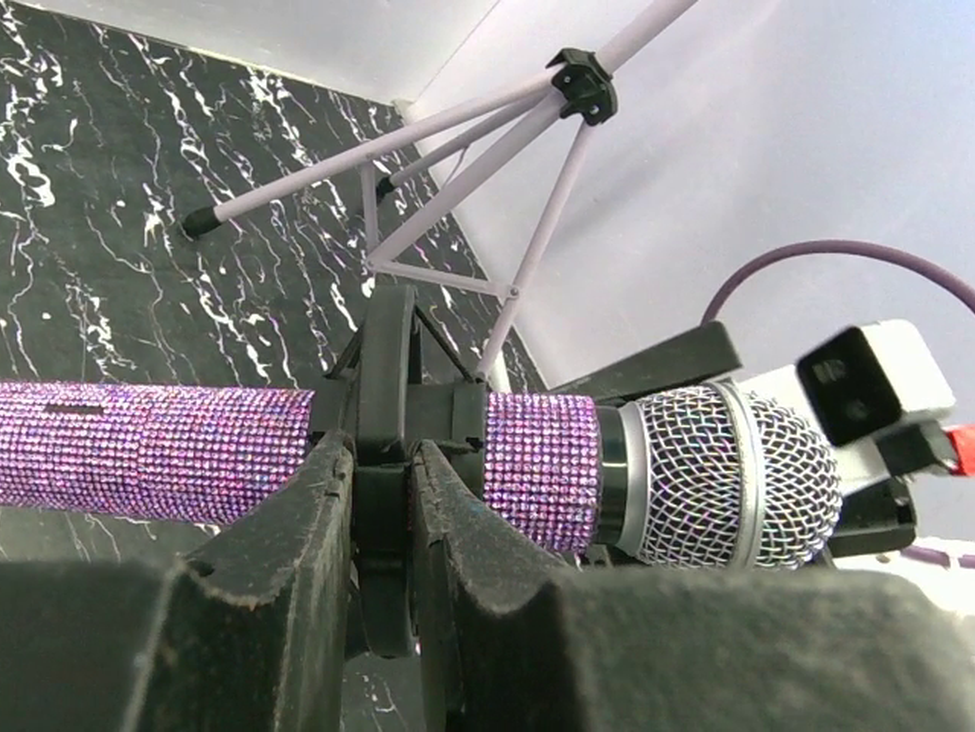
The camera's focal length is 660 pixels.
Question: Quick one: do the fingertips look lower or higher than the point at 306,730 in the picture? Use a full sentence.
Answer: The fingertips are higher in the picture.

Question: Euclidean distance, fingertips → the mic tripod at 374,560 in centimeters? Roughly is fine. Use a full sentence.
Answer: The straight-line distance between the gripper tips and the mic tripod at 374,560 is 3 centimeters.

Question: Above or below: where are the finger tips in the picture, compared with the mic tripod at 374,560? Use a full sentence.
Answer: The finger tips appear above the mic tripod at 374,560 in the picture.

